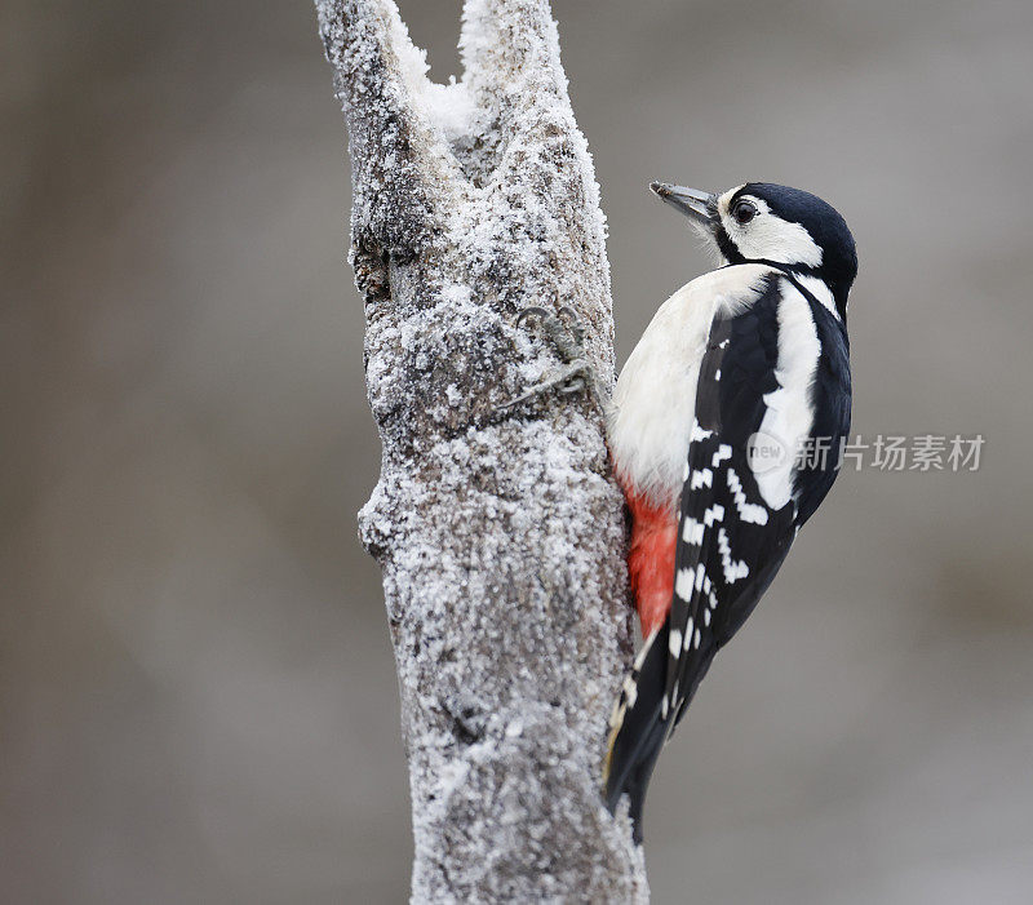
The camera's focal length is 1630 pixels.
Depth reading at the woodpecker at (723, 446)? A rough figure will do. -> I'd say 0.49 metres.
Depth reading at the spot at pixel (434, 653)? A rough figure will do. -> I'd say 0.44 metres.
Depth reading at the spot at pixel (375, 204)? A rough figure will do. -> I'd say 0.48 metres.
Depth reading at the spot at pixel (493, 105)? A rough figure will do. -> I'd say 0.51 metres.
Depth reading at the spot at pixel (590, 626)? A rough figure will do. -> I'd say 0.44 metres.
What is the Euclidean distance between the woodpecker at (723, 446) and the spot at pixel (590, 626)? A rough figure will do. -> Looks like 0.08 metres.
